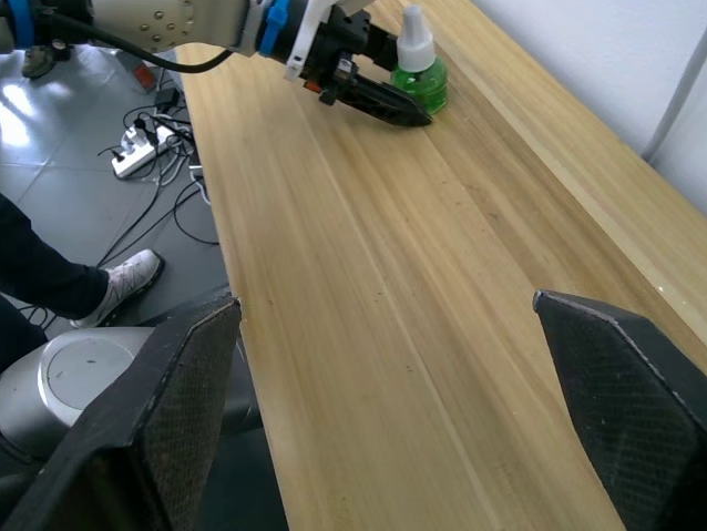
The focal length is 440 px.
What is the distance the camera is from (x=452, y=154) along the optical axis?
364mm

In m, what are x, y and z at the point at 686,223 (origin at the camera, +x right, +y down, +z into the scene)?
(0.229, -0.029, 0.292)

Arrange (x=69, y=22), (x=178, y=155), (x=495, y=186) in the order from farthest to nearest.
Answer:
1. (x=178, y=155)
2. (x=495, y=186)
3. (x=69, y=22)

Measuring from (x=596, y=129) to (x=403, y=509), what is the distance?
0.312m

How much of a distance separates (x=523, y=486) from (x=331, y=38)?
12.39 inches

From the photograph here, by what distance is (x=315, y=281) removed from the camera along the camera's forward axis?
33.7 cm

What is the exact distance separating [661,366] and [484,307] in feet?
0.775

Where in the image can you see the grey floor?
(89,210)

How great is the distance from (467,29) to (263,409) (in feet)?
1.293

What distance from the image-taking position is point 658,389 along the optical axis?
0.062m

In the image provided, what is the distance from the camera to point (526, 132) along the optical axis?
1.176 ft

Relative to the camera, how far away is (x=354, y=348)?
303 millimetres

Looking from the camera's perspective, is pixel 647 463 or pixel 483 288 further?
pixel 483 288

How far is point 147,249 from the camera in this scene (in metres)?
1.171

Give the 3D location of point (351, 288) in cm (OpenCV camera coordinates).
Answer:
(-0.1, 1.7, 32.6)

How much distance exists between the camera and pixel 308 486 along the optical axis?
267 mm

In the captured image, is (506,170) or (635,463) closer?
(635,463)

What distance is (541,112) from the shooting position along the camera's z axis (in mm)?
360
